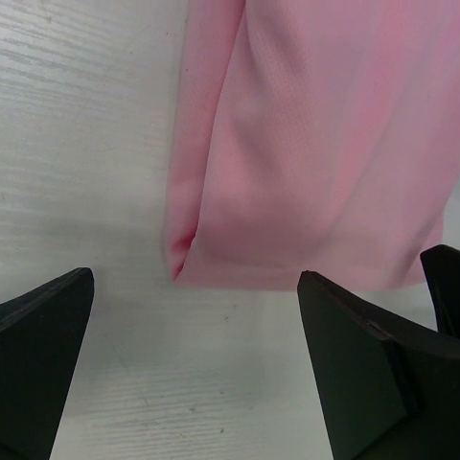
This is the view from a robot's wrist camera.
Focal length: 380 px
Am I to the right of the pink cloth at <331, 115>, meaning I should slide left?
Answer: No
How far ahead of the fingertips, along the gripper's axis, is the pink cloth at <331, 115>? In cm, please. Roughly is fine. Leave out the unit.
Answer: 5
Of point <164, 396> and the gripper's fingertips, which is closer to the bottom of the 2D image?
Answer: Point <164, 396>
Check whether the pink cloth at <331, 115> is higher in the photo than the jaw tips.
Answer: Yes
